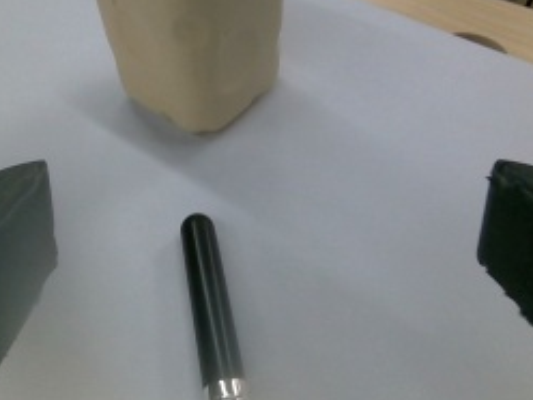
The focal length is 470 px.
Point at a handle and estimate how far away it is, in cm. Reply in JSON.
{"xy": [207, 300], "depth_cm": 19.4}
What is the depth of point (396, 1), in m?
0.40
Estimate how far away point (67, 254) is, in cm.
22.8
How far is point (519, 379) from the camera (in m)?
0.18
